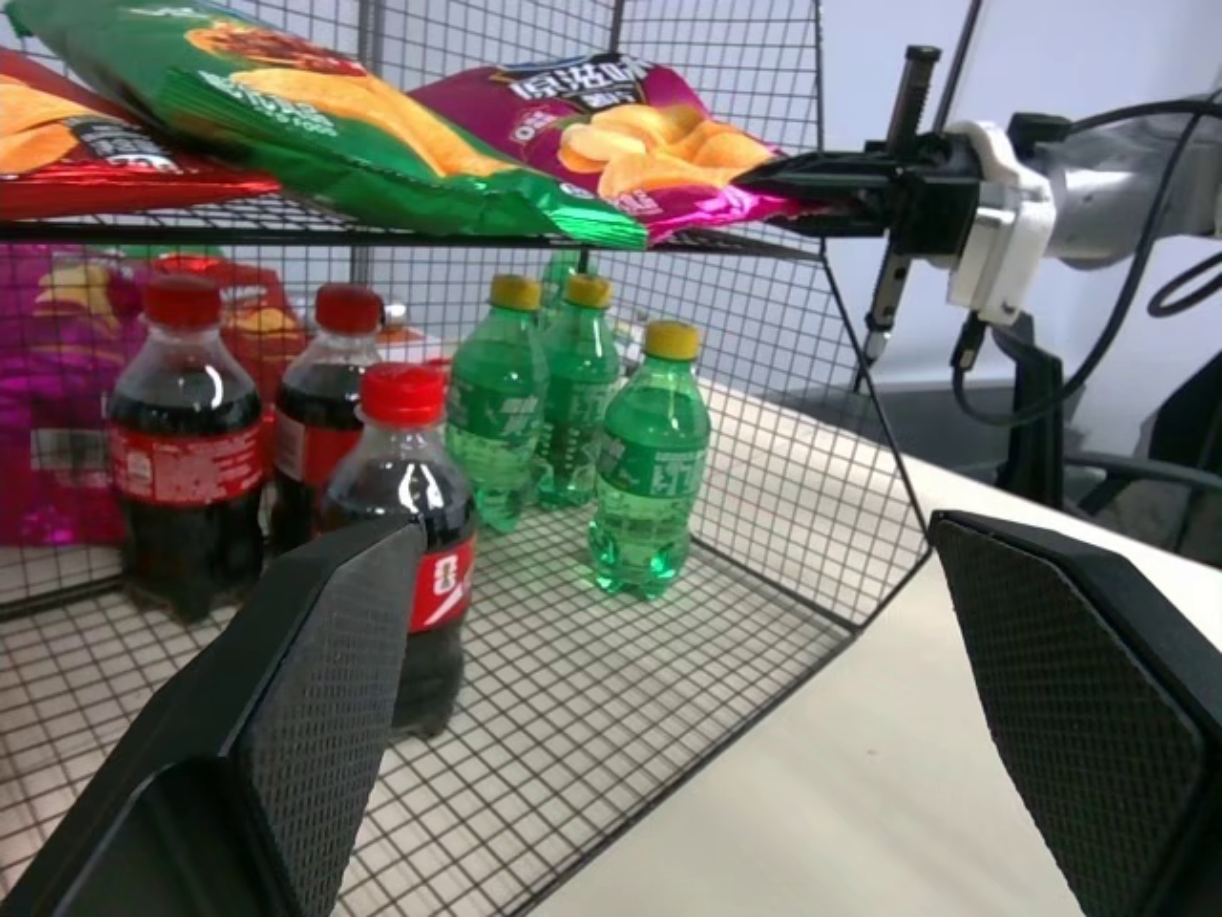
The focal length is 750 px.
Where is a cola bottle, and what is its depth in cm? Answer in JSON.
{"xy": [184, 402], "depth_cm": 30.7}
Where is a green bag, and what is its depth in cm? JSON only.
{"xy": [287, 106], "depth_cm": 17.4}
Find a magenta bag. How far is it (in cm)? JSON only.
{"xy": [613, 125], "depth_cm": 34.0}
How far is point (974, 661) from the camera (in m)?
0.092
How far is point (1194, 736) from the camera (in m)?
0.058
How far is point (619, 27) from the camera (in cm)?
49.2
